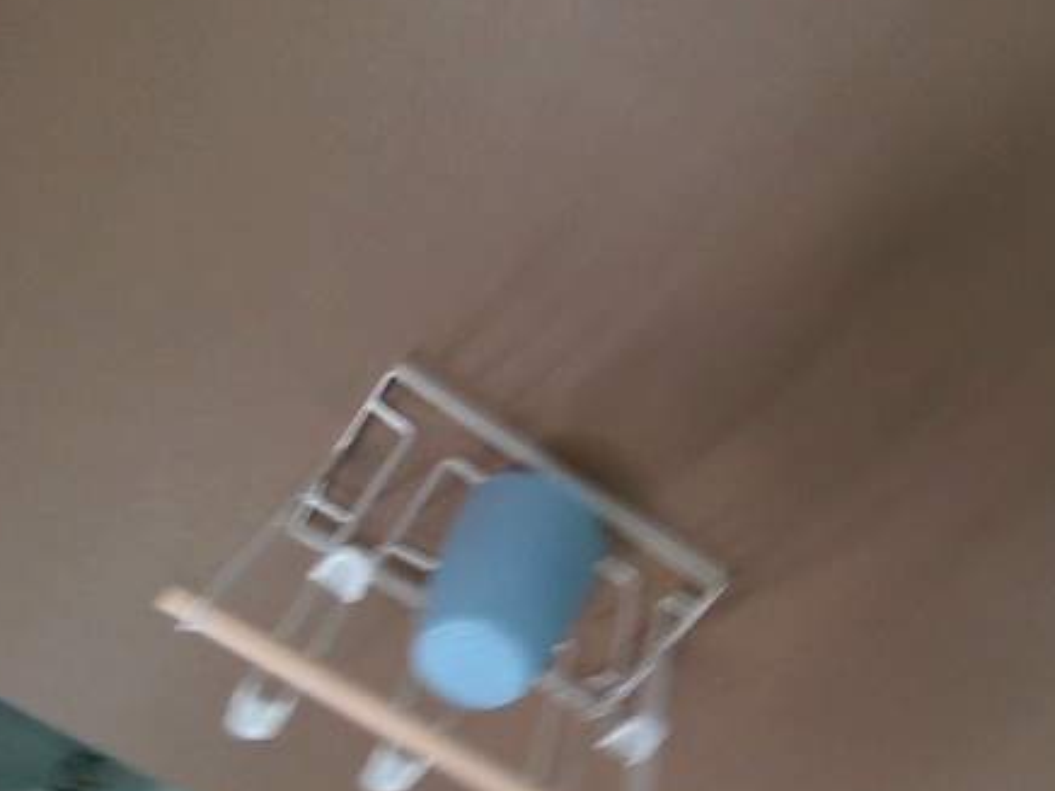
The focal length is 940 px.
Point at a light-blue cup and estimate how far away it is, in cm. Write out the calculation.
Pixel: (521, 557)
Edges: (440, 563), (572, 623)
Size in pixels = sqrt((572 - 440)^2 + (623 - 563)^2) = 145 px
Actual size: about 6.9 cm
Distance = focal length * actual size / size in pixels = 940 * 6.9 / 145 = 44.7 cm
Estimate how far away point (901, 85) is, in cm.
42.2
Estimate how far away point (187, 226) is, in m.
0.479
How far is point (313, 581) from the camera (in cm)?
58.6
